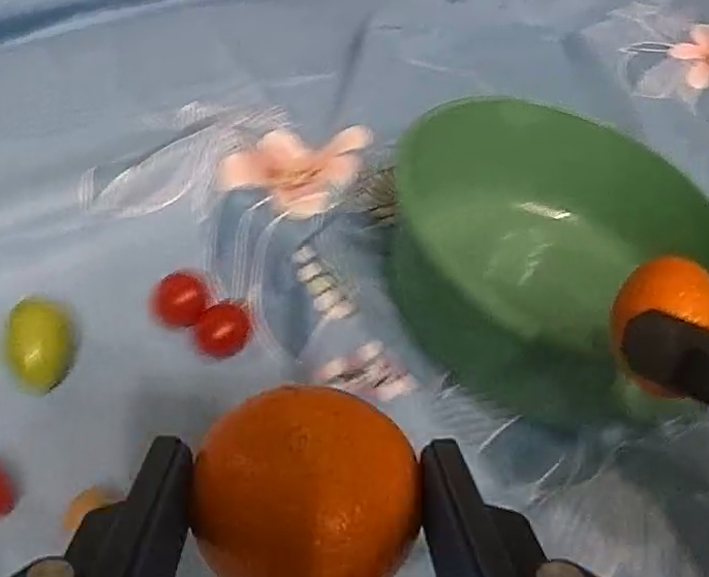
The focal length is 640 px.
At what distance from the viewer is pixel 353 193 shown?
0.390 meters

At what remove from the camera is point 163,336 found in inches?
11.97

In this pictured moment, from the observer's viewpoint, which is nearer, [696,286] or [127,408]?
[696,286]

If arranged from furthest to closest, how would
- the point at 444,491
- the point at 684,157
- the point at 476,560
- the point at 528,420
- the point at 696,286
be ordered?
1. the point at 684,157
2. the point at 528,420
3. the point at 696,286
4. the point at 444,491
5. the point at 476,560

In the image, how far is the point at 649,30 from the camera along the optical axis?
650 mm

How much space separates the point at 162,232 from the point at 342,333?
0.125 metres

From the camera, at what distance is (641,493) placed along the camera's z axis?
0.284 metres

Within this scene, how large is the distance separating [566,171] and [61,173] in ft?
1.027

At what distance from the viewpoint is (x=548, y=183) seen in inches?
15.69

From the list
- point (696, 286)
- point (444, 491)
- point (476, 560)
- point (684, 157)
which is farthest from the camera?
point (684, 157)

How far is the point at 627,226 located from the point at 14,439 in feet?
1.234

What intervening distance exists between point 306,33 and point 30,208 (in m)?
0.316

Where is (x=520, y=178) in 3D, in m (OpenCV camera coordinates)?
(0.107, -0.071, 0.395)

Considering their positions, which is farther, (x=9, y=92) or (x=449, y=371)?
(x=9, y=92)

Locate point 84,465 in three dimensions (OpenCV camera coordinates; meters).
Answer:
(-0.117, 0.078, 0.252)

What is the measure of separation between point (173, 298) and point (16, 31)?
36.1 centimetres

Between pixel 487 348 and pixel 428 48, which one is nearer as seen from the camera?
pixel 487 348

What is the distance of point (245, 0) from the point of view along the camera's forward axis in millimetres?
561

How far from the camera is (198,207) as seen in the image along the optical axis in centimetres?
35.2

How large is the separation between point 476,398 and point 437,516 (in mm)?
205

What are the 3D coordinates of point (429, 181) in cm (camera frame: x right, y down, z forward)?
(4.3, -6.0, 35.4)

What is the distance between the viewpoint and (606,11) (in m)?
0.666

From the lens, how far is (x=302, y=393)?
4.63 inches
